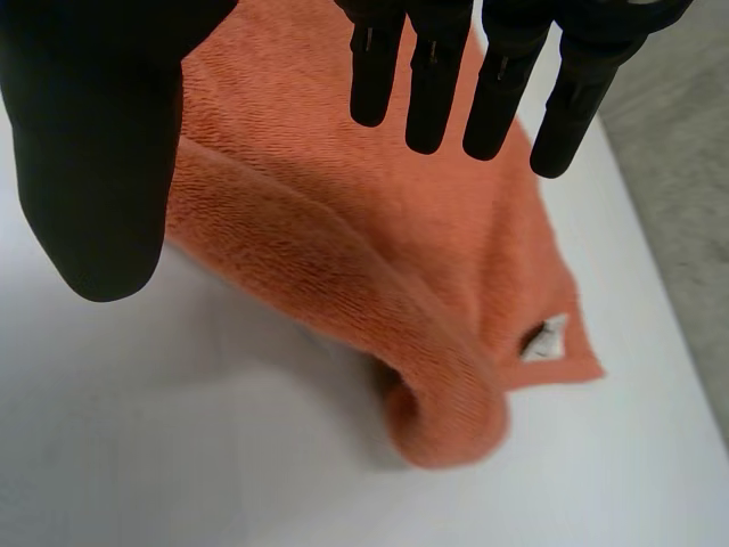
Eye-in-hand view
### Check: the point at column 599, row 468 nearer than 0.2 metres to camera? Write 1 for yes and 0 for no.
0

### How far does the camera sit from the point at column 278, row 394 (m)? Digits only.
0.187

### In terms of distance to the camera, which is greater: the point at column 707, row 121 or the point at column 313, row 385?
point at column 707, row 121

### What's the range from the camera to the point at column 627, row 490 (m)? Digits only.
0.326

### For this image, determine the depth of the point at column 312, row 433. Report lengths in m. Digits only.
0.191

### Can you estimate how far the point at column 313, row 385 is from the point at column 278, row 394 (m)? Digits only.
0.017

### From the camera, how far is the point at column 294, row 429 (m)? Digits only.
0.187

### How much is the distance from the point at column 707, row 121 to the point at column 599, row 468 (m)? Digits only.
0.419

